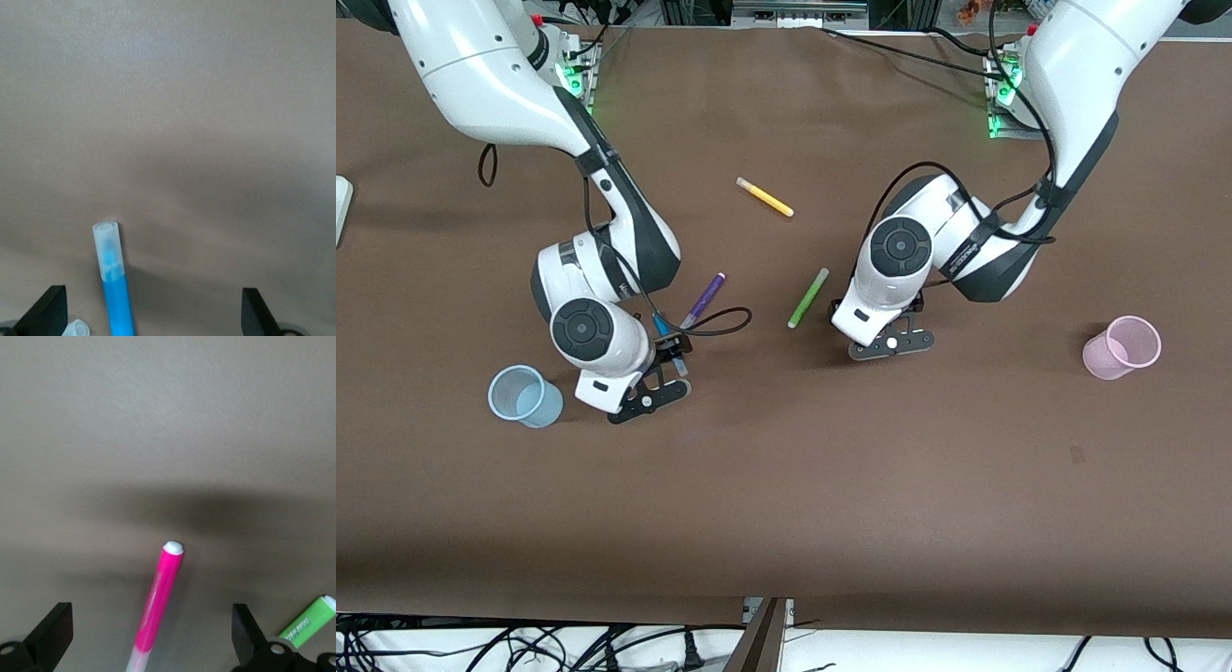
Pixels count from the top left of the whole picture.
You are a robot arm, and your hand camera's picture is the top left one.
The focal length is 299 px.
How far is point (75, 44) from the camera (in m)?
0.16
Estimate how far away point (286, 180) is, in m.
0.17
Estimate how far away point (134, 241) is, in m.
0.19
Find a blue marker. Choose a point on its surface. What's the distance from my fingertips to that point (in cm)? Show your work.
Where the fingertips would meet: pixel (157, 294), depth ≈ 16.4 cm
Blue marker: pixel (114, 297), depth ≈ 19.4 cm
Ahead = object depth - fingertip depth = 19.4 - 16.4 = 3.0 cm
Right of the fingertips ≈ -3.0 cm
Down from the fingertips ≈ 1.3 cm
Straight-line distance = √(ahead² + right² + down²) = √(3.0² + (-3.0)² + 1.3²) = 4.4 cm
